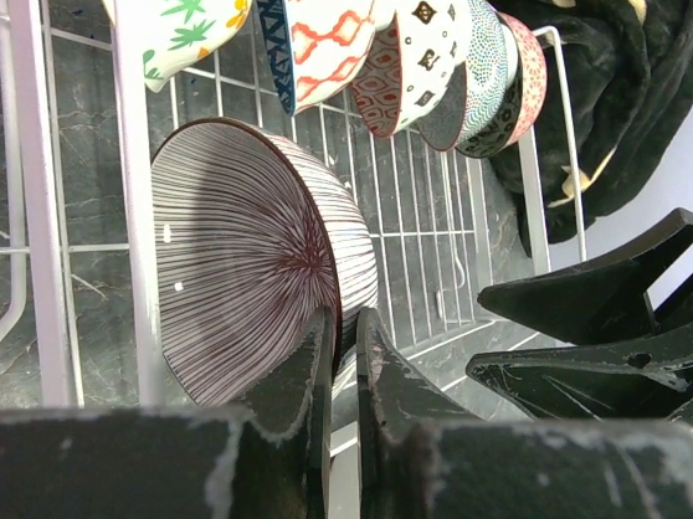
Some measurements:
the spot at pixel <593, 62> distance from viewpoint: 51.2 centimeters
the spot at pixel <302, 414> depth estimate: 7.3 centimeters
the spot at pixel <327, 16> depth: 18.1 centimeters
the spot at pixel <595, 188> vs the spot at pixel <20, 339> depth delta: 37.8 centimeters
